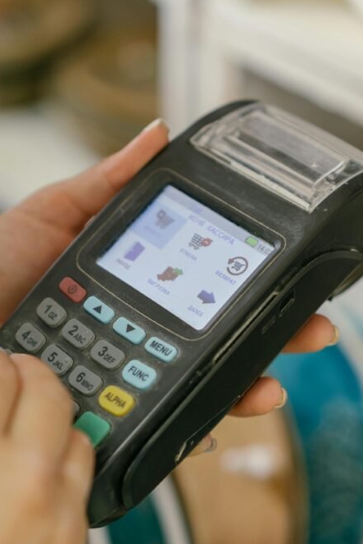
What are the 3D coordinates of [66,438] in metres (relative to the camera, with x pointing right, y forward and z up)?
(-0.04, 0.41, -0.06)

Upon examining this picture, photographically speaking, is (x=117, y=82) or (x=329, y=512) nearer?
(x=329, y=512)

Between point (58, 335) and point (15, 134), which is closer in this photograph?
point (58, 335)

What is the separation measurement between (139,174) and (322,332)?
0.40 feet

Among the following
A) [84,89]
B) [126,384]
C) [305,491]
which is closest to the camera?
[126,384]

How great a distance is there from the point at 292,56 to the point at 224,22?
72mm

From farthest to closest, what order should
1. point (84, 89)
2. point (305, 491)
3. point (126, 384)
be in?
point (84, 89) → point (305, 491) → point (126, 384)

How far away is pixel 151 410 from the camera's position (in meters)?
0.46

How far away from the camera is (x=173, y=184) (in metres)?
0.55

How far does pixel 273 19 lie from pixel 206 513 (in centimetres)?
37

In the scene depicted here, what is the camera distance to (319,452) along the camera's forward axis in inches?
35.0

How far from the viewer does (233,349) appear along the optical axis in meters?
0.48

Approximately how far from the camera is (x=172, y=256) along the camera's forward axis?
1.73ft

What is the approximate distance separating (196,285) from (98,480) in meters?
0.11

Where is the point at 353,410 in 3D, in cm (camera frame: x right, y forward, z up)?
(14, 89, -11)

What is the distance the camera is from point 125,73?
3.71ft

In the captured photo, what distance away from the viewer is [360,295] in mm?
943

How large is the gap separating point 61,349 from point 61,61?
75 cm

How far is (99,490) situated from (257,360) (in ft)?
0.31

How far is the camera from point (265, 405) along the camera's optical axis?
0.52 m

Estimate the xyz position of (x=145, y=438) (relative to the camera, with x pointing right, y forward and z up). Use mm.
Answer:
(-15, 460, -70)

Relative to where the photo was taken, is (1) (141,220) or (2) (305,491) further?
(2) (305,491)

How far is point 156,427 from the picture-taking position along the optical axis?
463 mm
